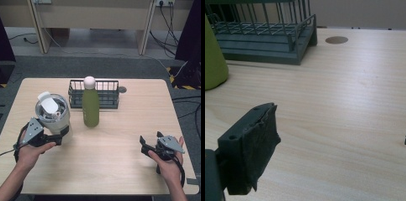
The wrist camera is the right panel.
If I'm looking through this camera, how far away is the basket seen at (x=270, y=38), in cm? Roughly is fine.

Close to 35 cm.

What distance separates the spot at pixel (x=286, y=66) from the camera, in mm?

I'd estimate 312 mm.

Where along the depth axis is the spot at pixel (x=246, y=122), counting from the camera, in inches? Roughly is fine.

Somewhere near 3 in.

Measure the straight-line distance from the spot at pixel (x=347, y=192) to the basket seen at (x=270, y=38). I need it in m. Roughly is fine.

Roughly 0.30 m in a straight line.

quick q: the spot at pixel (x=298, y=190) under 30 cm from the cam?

yep

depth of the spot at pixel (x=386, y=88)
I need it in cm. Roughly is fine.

Depth: 23 cm.

